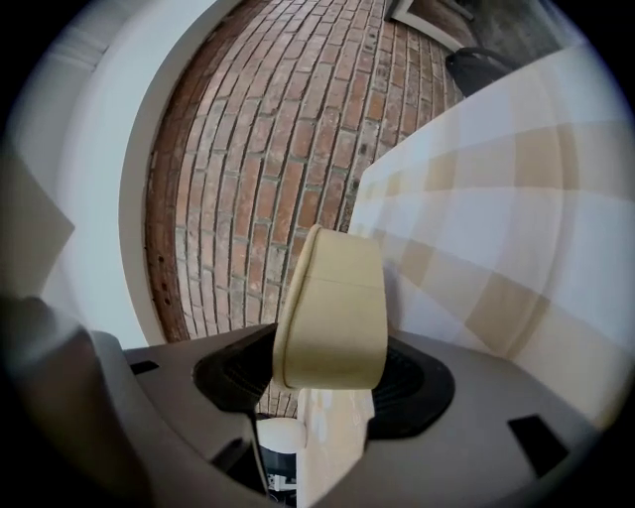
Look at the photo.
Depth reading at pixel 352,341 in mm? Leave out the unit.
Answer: 64
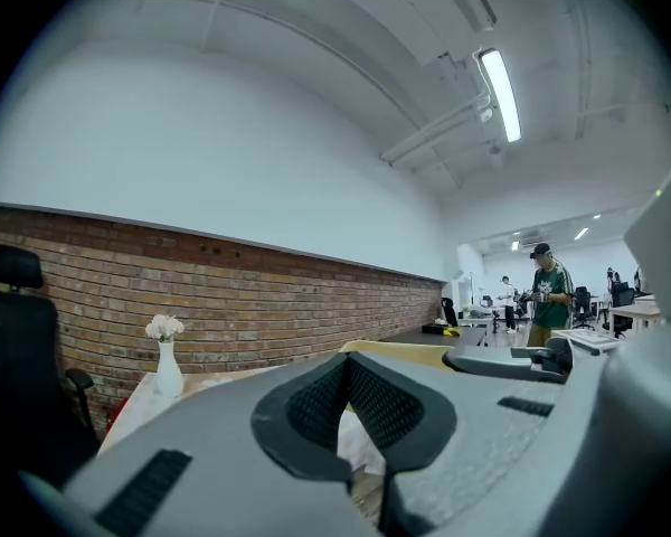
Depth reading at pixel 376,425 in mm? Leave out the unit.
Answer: 70
